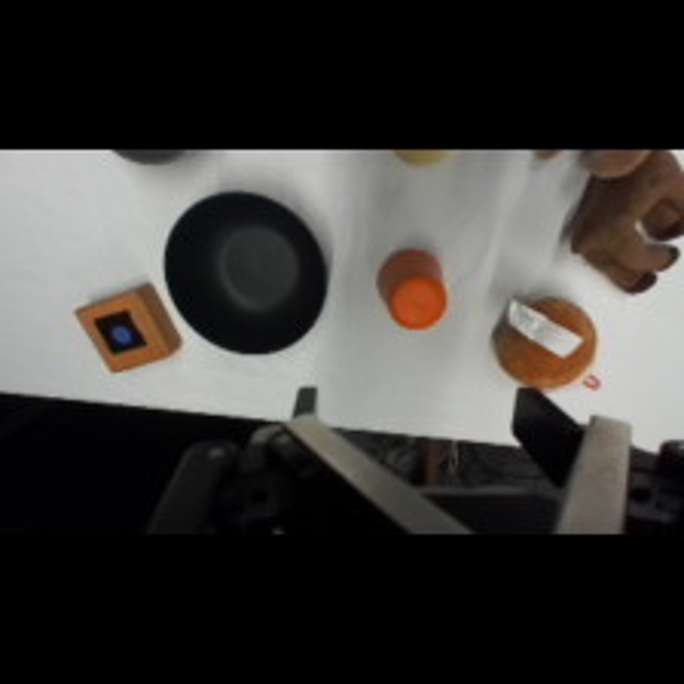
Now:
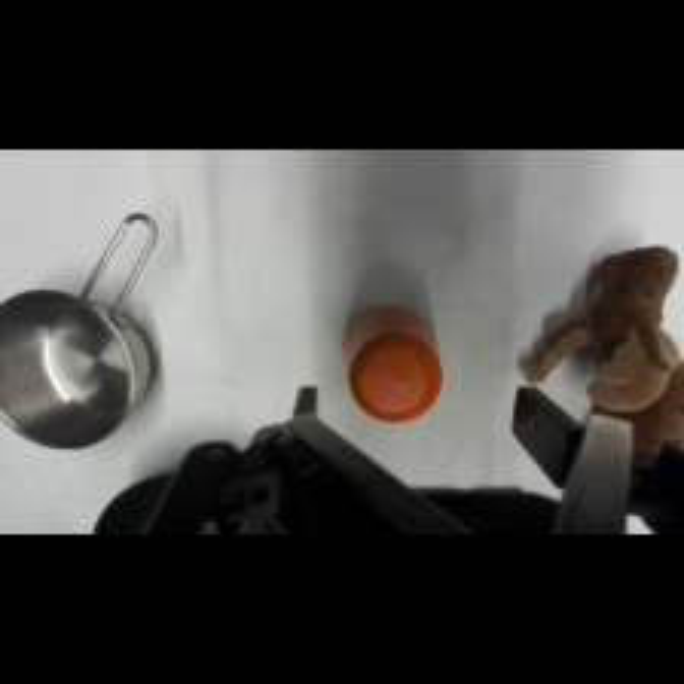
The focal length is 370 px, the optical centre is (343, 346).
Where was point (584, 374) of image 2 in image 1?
[583, 165]
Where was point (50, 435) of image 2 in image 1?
[130, 151]
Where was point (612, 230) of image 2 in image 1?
out of view
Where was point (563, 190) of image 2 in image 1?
out of view
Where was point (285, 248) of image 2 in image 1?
out of view
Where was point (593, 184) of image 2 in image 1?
out of view
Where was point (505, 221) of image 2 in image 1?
out of view
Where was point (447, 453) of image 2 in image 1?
[456, 225]
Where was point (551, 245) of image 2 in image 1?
out of view
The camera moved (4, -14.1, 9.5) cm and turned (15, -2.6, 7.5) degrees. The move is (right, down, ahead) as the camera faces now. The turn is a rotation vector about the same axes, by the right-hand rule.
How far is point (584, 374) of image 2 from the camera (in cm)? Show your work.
Same point in image 1: (583, 165)
Lens distortion: small
Corrected for the turn = (583, 165) rotated by (-15, 2.6, -7.5) degrees = (565, 242)
Disparity in y = 242 − 374 = -132 px
Pixels from centre = 242 − 346 = -104 px
Depth = (focal length × move down − pixels from centre × move ahead) / disparity = (370 × (-14.1) − (-104) × 9.5) / (-132) = (-5217 − (-988)) / (-132) = -4229 / (-132) = 32.0 cm
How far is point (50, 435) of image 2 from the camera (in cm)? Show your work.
Same point in image 1: (130, 151)
Lens distortion: small
Corrected for the turn = (130, 151) rotated by (-15, 2.6, -7.5) degrees = (153, 289)
Disparity in y = 289 − 435 = -146 px
Pixels from centre = 289 − 346 = -57 px
Depth = (focal length × move down − pixels from centre × move ahead) / disparity = (370 × (-14.1) − (-57) × 9.5) / (-146) = (-5217 − (-541.5)) / (-146) = -4675.5 / (-146) = 32.0 cm
